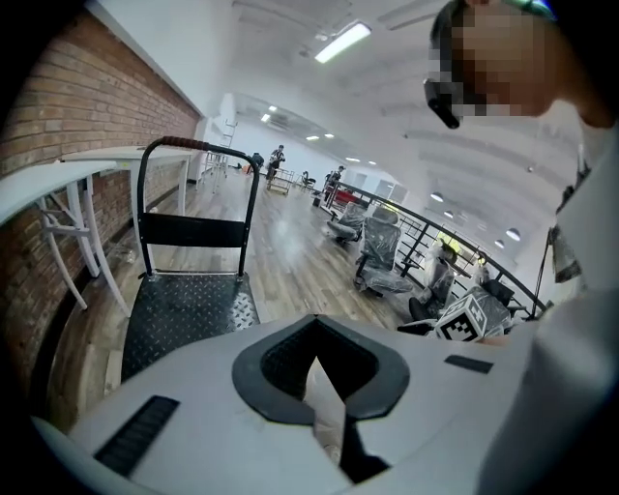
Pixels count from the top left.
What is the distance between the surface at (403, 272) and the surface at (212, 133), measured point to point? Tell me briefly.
Straight line: 4.72 meters.
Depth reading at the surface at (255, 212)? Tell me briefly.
Looks like 2.32 meters.
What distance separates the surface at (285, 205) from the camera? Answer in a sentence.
It's roughly 3.37 meters from the lens.
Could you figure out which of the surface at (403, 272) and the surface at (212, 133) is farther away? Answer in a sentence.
The more distant is the surface at (212, 133).
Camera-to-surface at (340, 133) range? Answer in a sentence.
I'd estimate 3.24 meters.
